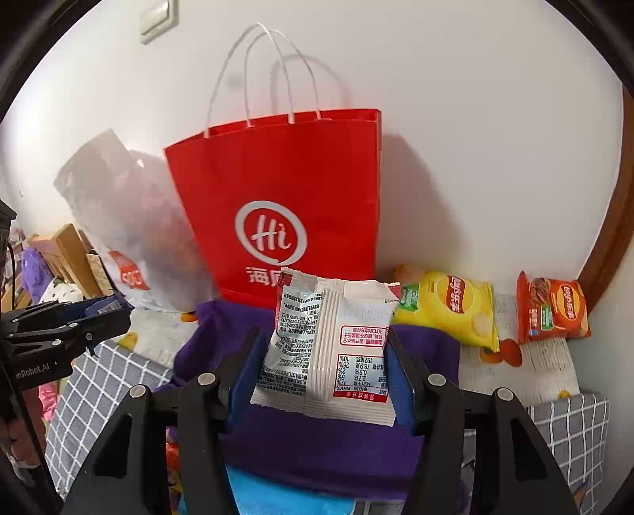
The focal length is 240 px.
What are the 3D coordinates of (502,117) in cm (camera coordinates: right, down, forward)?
(22.9, -19.3, 19.9)

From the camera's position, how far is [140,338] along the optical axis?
33.3cm

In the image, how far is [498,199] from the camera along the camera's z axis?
0.272m

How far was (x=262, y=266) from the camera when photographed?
0.295 metres

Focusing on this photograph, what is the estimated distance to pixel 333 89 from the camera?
23.5 centimetres

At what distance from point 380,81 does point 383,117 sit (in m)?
0.048

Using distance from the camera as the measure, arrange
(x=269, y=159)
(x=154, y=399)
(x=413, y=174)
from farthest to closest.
(x=413, y=174) > (x=269, y=159) > (x=154, y=399)

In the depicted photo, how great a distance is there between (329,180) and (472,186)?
0.711 ft

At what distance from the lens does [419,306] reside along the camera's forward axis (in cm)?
30.7

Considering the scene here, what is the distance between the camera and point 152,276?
0.299 meters

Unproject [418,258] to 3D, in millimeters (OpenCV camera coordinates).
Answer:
(152, -17, 364)

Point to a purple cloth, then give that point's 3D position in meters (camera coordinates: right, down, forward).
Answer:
(309, 448), at (-0.013, 0.194, 0.213)

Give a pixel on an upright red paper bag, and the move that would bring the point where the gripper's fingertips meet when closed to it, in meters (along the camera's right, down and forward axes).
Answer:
(285, 206), offset (-0.036, -0.097, 0.100)

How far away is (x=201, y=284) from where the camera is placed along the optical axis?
0.356 metres

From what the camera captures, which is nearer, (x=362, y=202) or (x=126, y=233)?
(x=362, y=202)

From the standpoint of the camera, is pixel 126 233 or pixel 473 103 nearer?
pixel 473 103

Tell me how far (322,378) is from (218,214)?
0.225 meters

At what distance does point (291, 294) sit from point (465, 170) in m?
0.287

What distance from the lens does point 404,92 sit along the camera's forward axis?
221 millimetres
